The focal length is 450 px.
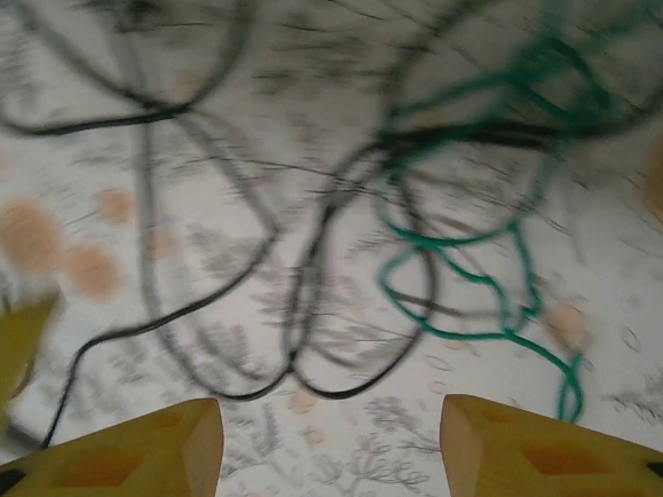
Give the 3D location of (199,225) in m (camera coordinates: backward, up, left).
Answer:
(-0.199, 0.011, 0.059)

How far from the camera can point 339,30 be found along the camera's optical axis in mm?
168

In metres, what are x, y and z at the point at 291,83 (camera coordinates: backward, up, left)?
(-0.176, 0.065, 0.016)

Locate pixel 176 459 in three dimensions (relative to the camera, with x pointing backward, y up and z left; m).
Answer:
(-0.068, -0.032, 0.024)

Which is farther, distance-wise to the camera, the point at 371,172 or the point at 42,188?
the point at 42,188

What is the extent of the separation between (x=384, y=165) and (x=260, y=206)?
0.181 ft

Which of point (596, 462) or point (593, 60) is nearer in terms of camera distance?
point (596, 462)

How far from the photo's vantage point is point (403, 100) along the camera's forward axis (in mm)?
168

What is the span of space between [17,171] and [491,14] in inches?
8.82

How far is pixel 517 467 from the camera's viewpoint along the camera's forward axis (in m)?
0.06

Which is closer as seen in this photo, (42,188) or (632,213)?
(632,213)

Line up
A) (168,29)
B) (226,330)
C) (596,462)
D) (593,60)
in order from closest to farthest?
(596,462), (593,60), (168,29), (226,330)

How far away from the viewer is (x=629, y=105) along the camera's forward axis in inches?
5.94

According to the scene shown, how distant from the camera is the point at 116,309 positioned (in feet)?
0.72

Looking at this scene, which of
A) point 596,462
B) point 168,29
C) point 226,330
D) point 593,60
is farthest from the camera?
point 226,330

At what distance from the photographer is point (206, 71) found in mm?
183

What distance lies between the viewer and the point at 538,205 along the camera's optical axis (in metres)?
0.16

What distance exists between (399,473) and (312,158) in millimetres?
145

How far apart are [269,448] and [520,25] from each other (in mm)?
208

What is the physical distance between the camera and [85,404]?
0.24m

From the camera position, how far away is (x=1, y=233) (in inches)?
8.96

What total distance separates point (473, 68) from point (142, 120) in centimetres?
13.9

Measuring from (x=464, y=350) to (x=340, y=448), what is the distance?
75mm
